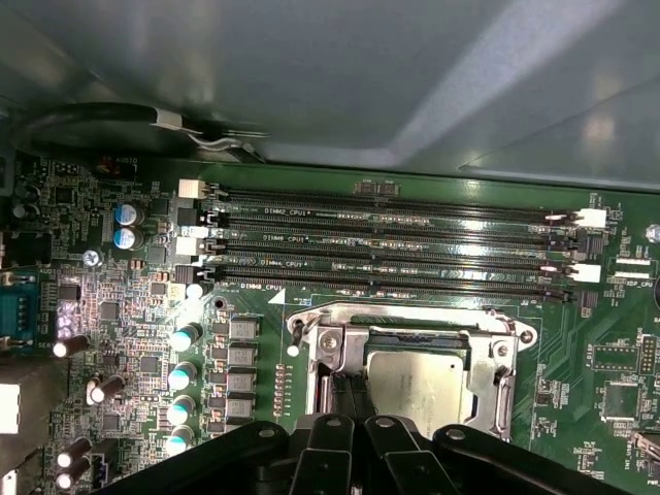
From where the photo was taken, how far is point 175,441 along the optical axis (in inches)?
6.41

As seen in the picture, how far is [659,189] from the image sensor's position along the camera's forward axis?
0.166m

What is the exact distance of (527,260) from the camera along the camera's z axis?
0.167 metres

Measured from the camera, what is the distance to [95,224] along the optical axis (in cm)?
16.2

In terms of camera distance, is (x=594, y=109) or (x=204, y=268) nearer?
(x=594, y=109)

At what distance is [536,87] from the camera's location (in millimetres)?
75

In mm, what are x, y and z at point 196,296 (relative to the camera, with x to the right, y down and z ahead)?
(-51, 16, 157)

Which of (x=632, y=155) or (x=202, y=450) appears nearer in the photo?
(x=202, y=450)

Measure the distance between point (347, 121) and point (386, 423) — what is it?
0.087m

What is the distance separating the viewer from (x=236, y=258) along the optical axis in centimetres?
16.3

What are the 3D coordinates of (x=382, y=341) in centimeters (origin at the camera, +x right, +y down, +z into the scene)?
(2.2, 3.5, 16.5)

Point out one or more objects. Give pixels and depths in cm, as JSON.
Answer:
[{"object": "cpu", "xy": [418, 385], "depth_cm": 16.3}, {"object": "motherboard", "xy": [125, 310], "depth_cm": 16.4}]

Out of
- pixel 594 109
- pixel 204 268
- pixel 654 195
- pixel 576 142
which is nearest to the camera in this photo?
pixel 594 109

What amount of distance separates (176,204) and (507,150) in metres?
0.122

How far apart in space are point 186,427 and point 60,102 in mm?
127

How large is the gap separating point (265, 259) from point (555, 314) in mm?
124

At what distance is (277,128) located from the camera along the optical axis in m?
0.132

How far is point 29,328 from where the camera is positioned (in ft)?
0.523
